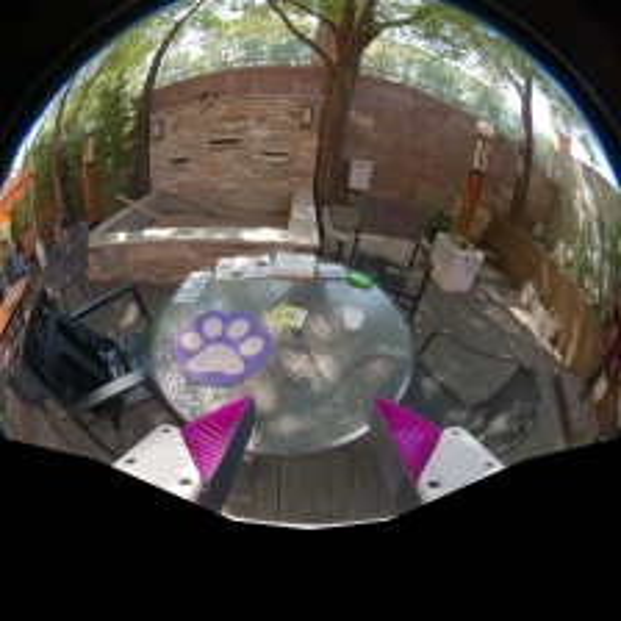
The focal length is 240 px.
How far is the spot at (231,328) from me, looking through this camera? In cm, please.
about 65.1 cm
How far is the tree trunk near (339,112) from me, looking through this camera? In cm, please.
about 230.1 cm
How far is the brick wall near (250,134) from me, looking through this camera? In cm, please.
about 257.1 cm
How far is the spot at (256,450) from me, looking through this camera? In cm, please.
about 40.8 cm
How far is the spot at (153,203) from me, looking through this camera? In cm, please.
about 282.3 cm
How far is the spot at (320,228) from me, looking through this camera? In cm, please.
about 296.6 cm
